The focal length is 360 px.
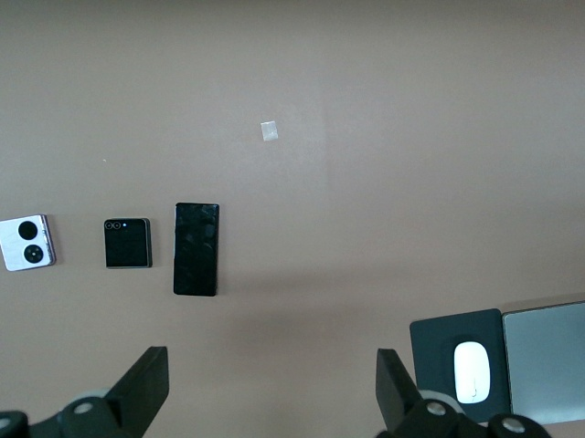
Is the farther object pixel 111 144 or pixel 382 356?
pixel 111 144

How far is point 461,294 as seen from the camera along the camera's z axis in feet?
2.021

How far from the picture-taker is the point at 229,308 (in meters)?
0.614

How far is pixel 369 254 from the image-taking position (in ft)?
1.995

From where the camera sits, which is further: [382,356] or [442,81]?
[442,81]

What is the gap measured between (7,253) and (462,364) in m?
0.799

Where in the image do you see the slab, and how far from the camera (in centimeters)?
(196,248), 59.7 centimeters

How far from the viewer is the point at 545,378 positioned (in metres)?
0.621

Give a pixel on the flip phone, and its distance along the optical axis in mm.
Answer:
(128, 243), 587 mm

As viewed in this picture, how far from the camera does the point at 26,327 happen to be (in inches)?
24.09

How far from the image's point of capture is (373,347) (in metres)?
0.622

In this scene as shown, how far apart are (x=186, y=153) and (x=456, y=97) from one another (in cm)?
46.1

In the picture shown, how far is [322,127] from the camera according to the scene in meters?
0.589

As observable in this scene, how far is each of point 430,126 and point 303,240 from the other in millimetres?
287

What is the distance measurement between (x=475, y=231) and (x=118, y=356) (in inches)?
25.97

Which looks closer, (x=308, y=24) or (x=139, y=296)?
(x=308, y=24)

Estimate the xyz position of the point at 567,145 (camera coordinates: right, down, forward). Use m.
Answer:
(0.461, -0.132, 0.596)

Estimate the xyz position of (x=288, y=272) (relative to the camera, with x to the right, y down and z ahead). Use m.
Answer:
(-0.012, 0.085, 0.609)

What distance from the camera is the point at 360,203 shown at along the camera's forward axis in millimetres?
601
